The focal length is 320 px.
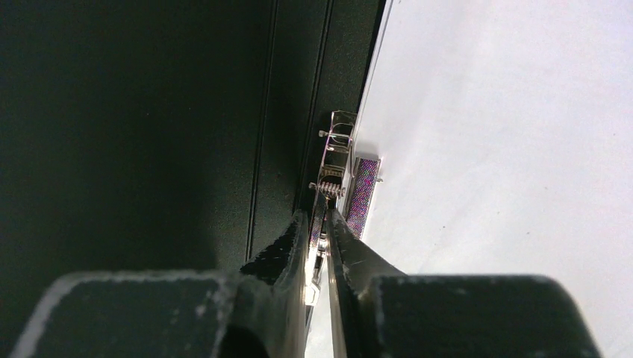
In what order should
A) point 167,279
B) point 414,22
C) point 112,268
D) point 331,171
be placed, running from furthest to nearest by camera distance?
point 112,268 → point 331,171 → point 414,22 → point 167,279

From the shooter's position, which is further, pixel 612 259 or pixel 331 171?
pixel 612 259

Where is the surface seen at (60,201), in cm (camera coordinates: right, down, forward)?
(-11.8, 1.0, 14.4)

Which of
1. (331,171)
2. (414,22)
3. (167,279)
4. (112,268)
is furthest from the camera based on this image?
(112,268)

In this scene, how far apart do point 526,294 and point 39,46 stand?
0.531 feet

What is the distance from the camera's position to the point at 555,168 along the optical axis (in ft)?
0.480

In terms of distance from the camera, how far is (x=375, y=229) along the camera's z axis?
6.26 inches

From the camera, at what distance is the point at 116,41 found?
0.117 metres

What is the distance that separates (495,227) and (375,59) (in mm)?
104

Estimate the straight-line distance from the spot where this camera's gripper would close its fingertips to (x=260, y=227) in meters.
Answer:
0.029

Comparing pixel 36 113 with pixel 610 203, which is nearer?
pixel 36 113

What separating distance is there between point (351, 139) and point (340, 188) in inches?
0.88

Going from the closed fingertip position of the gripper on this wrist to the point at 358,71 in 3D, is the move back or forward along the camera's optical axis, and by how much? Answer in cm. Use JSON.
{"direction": "back", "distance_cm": 2.6}

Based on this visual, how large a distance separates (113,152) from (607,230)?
239 mm

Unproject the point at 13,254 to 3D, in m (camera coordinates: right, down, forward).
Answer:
(-0.151, 0.037, 0.158)

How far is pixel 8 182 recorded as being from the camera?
0.139 meters

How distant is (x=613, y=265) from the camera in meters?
0.173

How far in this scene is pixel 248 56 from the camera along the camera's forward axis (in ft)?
0.395

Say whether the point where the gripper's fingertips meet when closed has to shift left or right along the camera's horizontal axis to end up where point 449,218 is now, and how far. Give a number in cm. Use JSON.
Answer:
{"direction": "right", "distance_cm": 6.5}

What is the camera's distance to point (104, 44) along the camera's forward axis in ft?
0.383

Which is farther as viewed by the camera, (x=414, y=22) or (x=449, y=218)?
(x=449, y=218)

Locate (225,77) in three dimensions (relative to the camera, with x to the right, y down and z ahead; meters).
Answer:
(-0.036, -0.040, 0.123)

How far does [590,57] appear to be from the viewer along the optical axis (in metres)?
0.124

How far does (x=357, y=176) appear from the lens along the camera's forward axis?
0.467 feet

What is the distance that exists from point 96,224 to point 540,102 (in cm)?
20.6

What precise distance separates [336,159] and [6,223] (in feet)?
0.515

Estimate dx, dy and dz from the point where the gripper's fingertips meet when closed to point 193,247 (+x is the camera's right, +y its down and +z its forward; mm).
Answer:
(-62, 16, 9)
